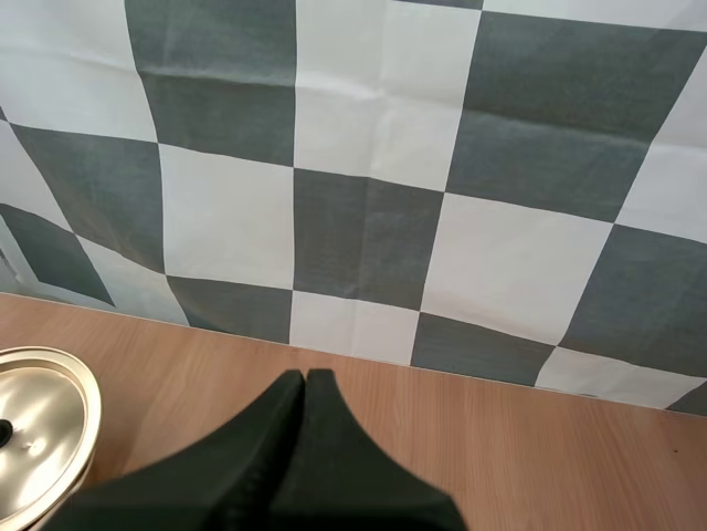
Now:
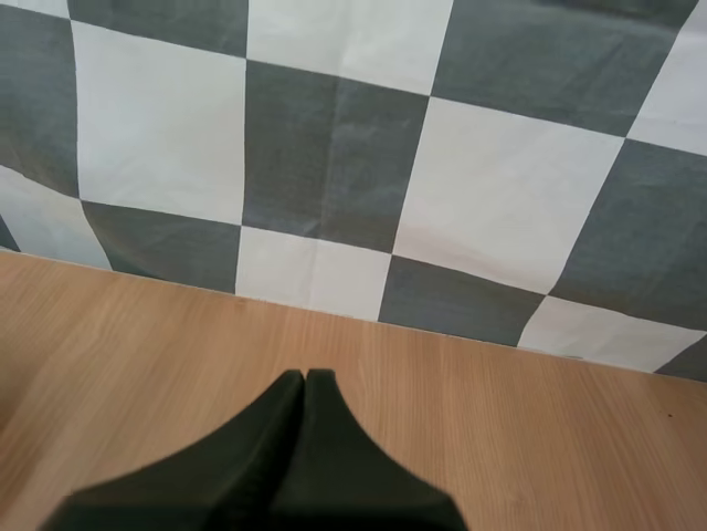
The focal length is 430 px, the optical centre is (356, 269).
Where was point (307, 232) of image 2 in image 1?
[347, 295]
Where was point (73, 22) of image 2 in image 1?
[160, 145]
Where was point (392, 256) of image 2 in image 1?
[420, 313]
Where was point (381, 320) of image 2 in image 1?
[413, 364]
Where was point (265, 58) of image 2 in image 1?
[309, 166]
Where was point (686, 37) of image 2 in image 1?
[658, 147]
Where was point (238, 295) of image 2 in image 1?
[291, 346]
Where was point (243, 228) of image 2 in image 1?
[294, 292]
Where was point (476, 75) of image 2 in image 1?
[482, 176]
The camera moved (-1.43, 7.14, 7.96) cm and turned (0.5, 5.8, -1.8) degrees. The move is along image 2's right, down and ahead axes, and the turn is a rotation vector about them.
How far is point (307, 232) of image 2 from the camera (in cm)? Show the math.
In image 1: (347, 295)
Lens distortion: small
With the camera's turn undone = (347, 295) rotated by (-0.5, -5.8, 1.8) degrees = (302, 298)
Disparity in y = 298 − 232 = 66 px
Pixels from centre = 298 − 269 = 29 px
Depth = (focal length × move down − pixels from centre × move ahead) ÷ disparity = (430 × 7.14 − 29 × 7.96) ÷ 66 = (3070.2 − 230.84) ÷ 66 = 2839.36 ÷ 66 = 43.0 cm
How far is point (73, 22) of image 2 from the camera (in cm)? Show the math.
In image 1: (160, 145)
Lens distortion: small
With the camera's turn undone = (160, 145) rotated by (-0.5, -5.8, 1.8) degrees = (110, 135)
Disparity in y = 135 − 22 = 113 px
Pixels from centre = 135 − 269 = -134 px
Depth = (focal length × move down − pixels from centre × move ahead) ÷ disparity = (430 × 7.14 − (-134) × 7.96) ÷ 113 = (3070.2 − (-1066.64)) ÷ 113 = 4136.84 ÷ 113 = 36.6 cm
